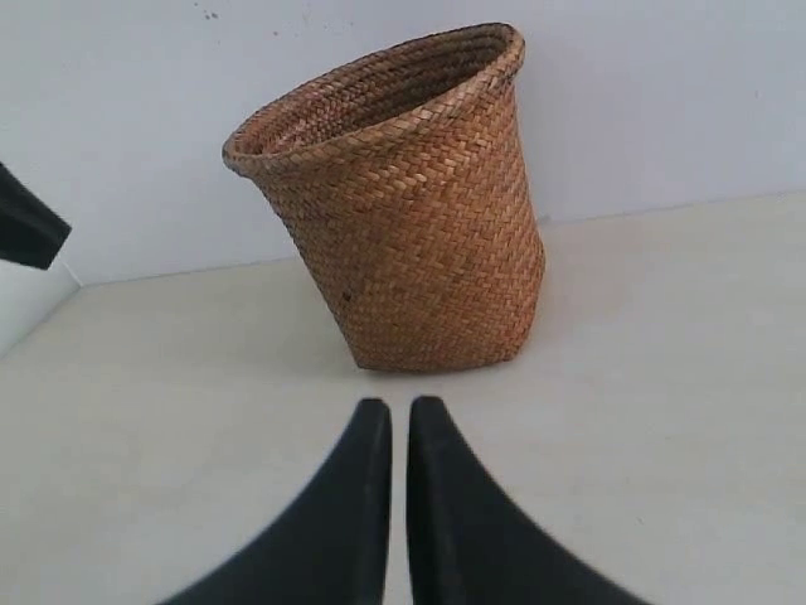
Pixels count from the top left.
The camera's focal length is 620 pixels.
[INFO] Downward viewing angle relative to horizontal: 32 deg
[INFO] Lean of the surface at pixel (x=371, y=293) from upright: 2 deg
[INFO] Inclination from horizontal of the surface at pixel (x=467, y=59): 75 deg
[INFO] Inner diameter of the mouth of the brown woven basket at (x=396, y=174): 24.1 cm
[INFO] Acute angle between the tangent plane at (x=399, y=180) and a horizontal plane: 82 deg
